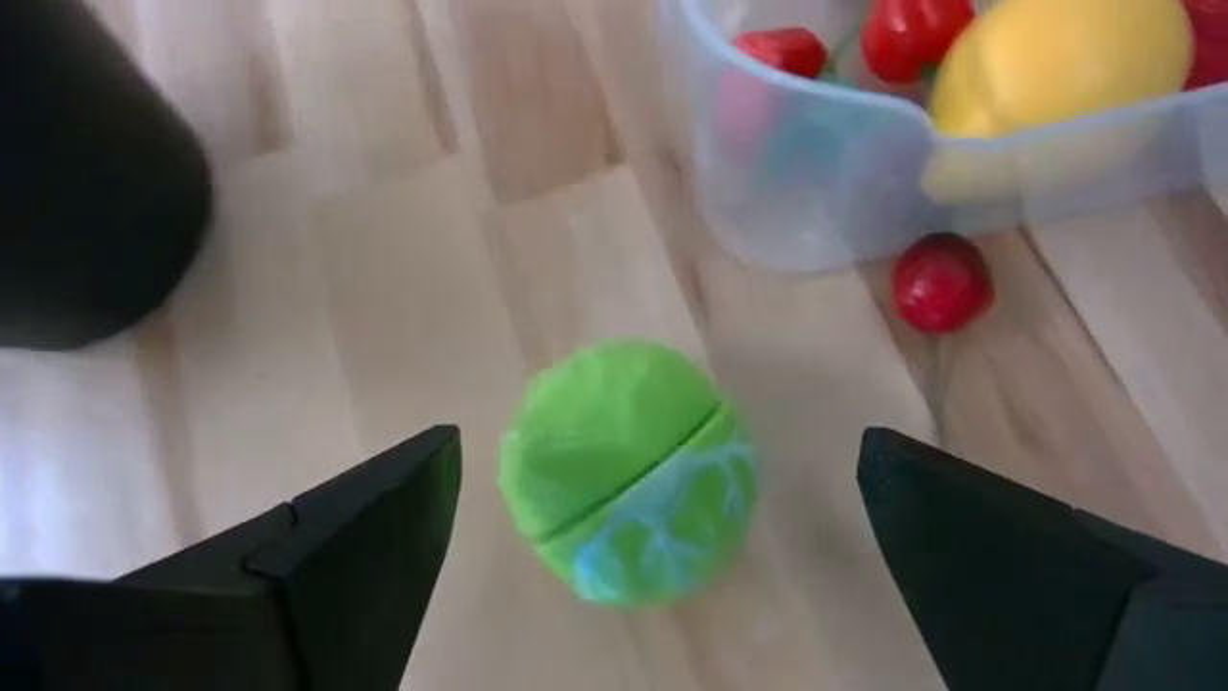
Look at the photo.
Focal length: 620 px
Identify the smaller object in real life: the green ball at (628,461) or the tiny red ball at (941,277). tiny red ball
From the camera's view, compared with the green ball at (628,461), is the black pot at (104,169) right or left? left
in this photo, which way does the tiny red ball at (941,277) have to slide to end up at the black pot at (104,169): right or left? left
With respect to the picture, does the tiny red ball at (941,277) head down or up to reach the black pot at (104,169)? up
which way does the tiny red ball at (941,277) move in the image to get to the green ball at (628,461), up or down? down
